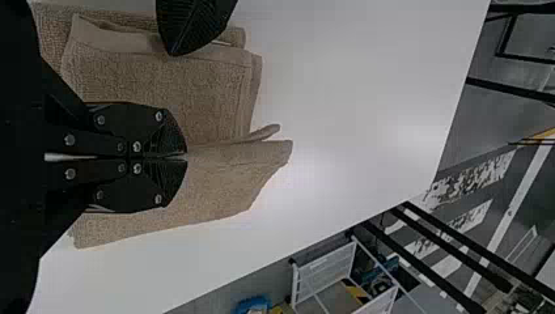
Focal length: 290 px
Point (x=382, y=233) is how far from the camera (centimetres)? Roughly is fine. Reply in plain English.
205 cm or so.
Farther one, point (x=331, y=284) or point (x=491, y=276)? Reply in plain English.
Looks like point (x=331, y=284).
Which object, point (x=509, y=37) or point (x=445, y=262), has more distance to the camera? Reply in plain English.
That would be point (x=445, y=262).
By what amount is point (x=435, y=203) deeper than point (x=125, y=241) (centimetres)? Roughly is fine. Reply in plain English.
Something like 247 cm.
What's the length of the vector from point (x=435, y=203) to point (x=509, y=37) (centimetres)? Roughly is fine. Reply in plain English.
~154 cm
